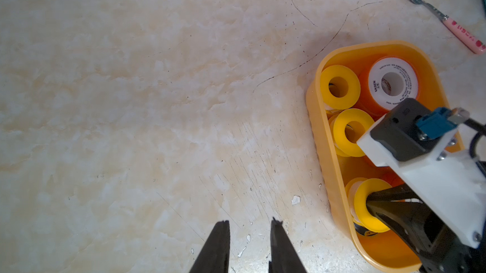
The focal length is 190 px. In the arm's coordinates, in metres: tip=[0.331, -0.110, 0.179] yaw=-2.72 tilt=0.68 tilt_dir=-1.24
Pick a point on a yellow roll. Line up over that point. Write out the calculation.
Yellow roll: at (339, 81)
Going straight down, the gripper lands at: (236, 193)
Error right in the picture ~ 0.138 m
Error up in the picture ~ 0.139 m
Picture right, in the arm's axes = (cos(yaw), sin(yaw)) = (cos(-2.72), sin(-2.72)) = (-0.912, -0.409)
Picture up, in the arm's axes = (-sin(yaw), cos(yaw)) = (0.409, -0.912)
Move = error right * picture right + error up * picture up = 0.138 * (-0.912, -0.409) + 0.139 * (0.409, -0.912) = (-0.069, -0.183) m
Goal = tip + move = (0.331, -0.110) + (-0.069, -0.183) = (0.262, -0.293) m
Distance to move = sqrt((-0.069)**2 + (-0.183)**2) = 0.196 m
Lined up before the move (within 0.02 m)? 0.196 >= 0.02, so no
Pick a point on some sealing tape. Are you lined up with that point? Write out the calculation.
Sealing tape: at (390, 83)
Going straight down, the gripper lands at: (236, 193)
Error right in the picture ~ 0.207 m
Error up in the picture ~ 0.136 m
Picture right, in the arm's axes = (cos(yaw), sin(yaw)) = (cos(-2.72), sin(-2.72)) = (-0.912, -0.409)
Picture up, in the arm's axes = (-sin(yaw), cos(yaw)) = (0.409, -0.912)
Move = error right * picture right + error up * picture up = 0.207 * (-0.912, -0.409) + 0.136 * (0.409, -0.912) = (-0.133, -0.209) m
Goal = tip + move = (0.331, -0.110) + (-0.133, -0.209) = (0.198, -0.319) m
Distance to move = sqrt((-0.133)**2 + (-0.209)**2) = 0.248 m
Lined up (within 0.02 m)? 0.248 >= 0.02, so no
